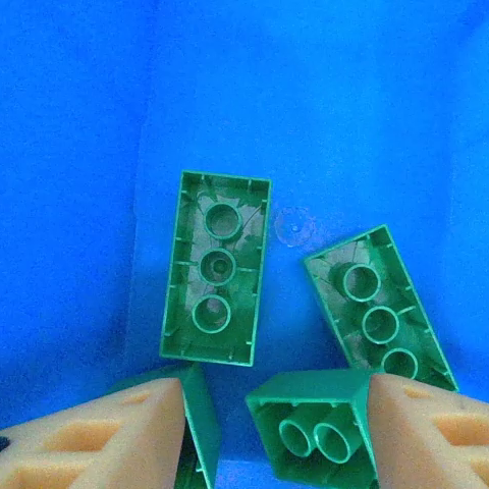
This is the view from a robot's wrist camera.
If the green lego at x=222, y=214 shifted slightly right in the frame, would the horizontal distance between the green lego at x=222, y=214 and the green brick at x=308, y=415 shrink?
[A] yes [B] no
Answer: A
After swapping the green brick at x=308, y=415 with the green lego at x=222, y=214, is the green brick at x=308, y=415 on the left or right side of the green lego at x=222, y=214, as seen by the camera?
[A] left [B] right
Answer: A
